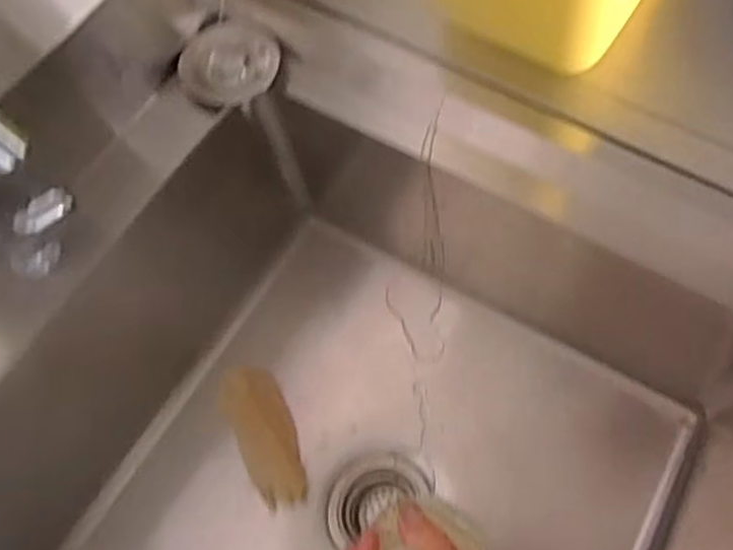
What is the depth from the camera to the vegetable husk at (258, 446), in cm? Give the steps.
Edges: (237, 367), (295, 505)
Physical size across the view ≈ 15.5 cm
Size in pixels = √((295 − 237)² + (505 − 367)²) = 150 px
Focal length ≈ 660 px
Depth = focal length × physical size / size in pixels = 660 × 15.5 / 150 = 68.2 cm
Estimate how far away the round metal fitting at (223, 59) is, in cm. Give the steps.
Edges: (177, 64), (280, 64)
Physical size across the view ≈ 9.0 cm
Size in pixels = 280 − 177 = 103 px
Depth = focal length × physical size / size in pixels = 660 × 9.0 / 103 = 57.7 cm
